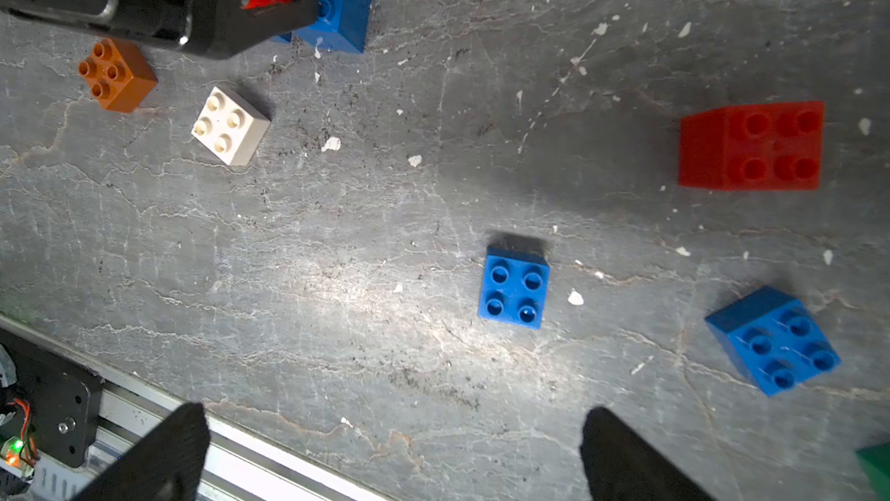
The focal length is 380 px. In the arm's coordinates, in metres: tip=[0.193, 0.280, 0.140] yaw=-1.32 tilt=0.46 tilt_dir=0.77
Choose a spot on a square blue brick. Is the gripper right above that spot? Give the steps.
Square blue brick: pixel (516, 273)
Where the gripper would land: (456, 284)
Offset right in the image ≈ 0.032 m
Offset up in the image ≈ 0.011 m
Image right, in the arm's axes = (cos(yaw), sin(yaw)) = (cos(-1.32), sin(-1.32)) = (0.248, -0.969)
Image up, in the arm's axes = (-sin(yaw), cos(yaw)) = (0.969, 0.248)
Move = offset right × image right + offset up × image up = 0.032 × (0.248, -0.969) + 0.011 × (0.969, 0.248) = (0.019, -0.028) m
New position = tip + move = (0.193, 0.280) + (0.019, -0.028) = (0.212, 0.252) m
Length of the move = √(0.019² + (-0.028)²) = 0.034 m
Lined up (within 0.02 m)? 0.034 ≥ 0.02, so no
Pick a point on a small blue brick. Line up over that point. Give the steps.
Small blue brick: pixel (775, 342)
Where the gripper would land: (456, 284)
Offset right in the image ≈ 0.143 m
Offset up in the image ≈ -0.010 m
Image right, in the arm's axes = (cos(yaw), sin(yaw)) = (cos(-1.32), sin(-1.32)) = (0.248, -0.969)
Image up, in the arm's axes = (-sin(yaw), cos(yaw)) = (0.969, 0.248)
Move = offset right × image right + offset up × image up = 0.143 × (0.248, -0.969) + (-0.010) × (0.969, 0.248) = (0.026, -0.141) m
New position = tip + move = (0.193, 0.280) + (0.026, -0.141) = (0.219, 0.139) m
Length of the move = √(0.026² + (-0.141)²) = 0.143 m
Lined up already (within 0.02 m)? 0.143 ≥ 0.02, so no
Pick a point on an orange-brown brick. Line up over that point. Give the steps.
Orange-brown brick: pixel (116, 73)
Where the gripper would land: (456, 284)
Offset right in the image ≈ -0.205 m
Offset up in the image ≈ 0.113 m
Image right, in the arm's axes = (cos(yaw), sin(yaw)) = (cos(-1.32), sin(-1.32)) = (0.248, -0.969)
Image up, in the arm's axes = (-sin(yaw), cos(yaw)) = (0.969, 0.248)
Move = offset right × image right + offset up × image up = -0.205 × (0.248, -0.969) + 0.113 × (0.969, 0.248) = (0.059, 0.227) m
New position = tip + move = (0.193, 0.280) + (0.059, 0.227) = (0.252, 0.507) m
Length of the move = √(0.059² + 0.227²) = 0.235 m
Lined up already (within 0.02 m)? 0.235 ≥ 0.02, so no
